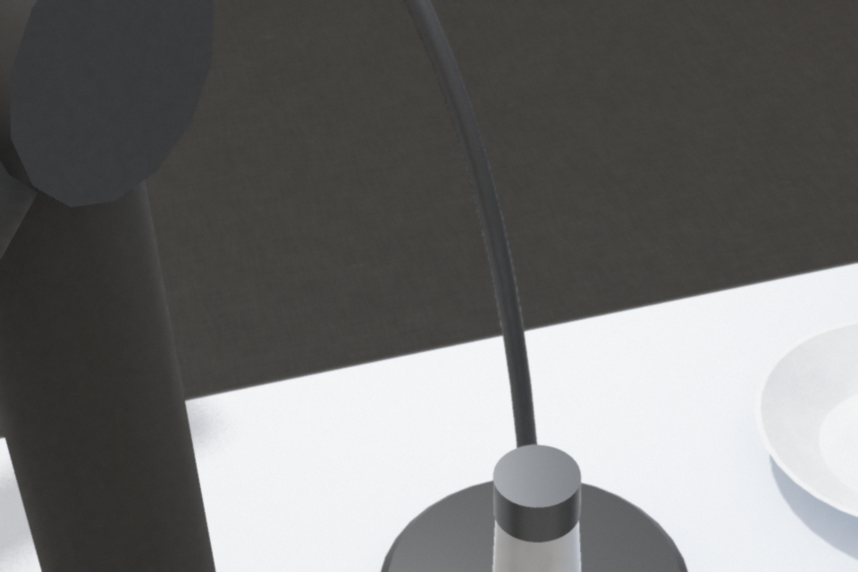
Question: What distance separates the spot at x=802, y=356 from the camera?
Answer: Approximately 0.979 m.

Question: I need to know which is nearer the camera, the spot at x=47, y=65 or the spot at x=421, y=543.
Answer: It's the spot at x=47, y=65.

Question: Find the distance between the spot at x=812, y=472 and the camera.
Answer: 0.926 m from the camera.

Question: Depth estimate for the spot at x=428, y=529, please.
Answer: That's 0.895 m.

